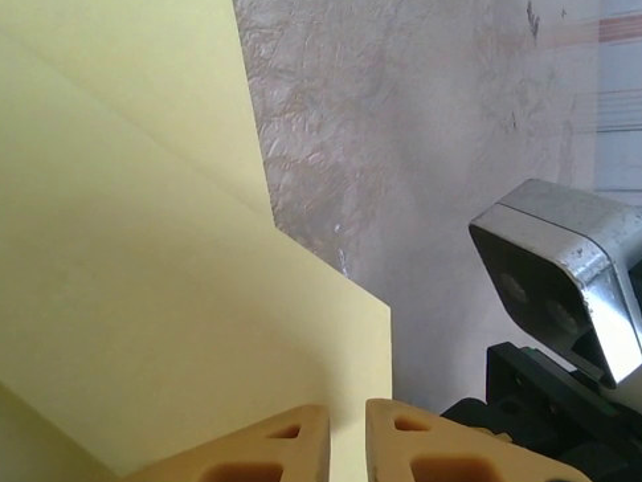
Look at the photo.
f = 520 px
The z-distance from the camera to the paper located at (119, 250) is 7.7 centimetres.
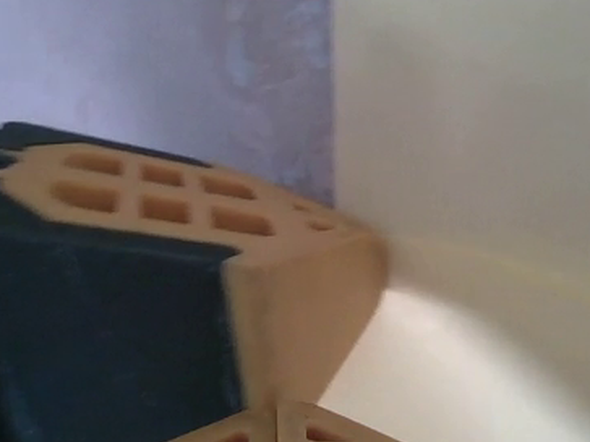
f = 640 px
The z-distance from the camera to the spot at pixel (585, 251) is 9.0 centimetres.
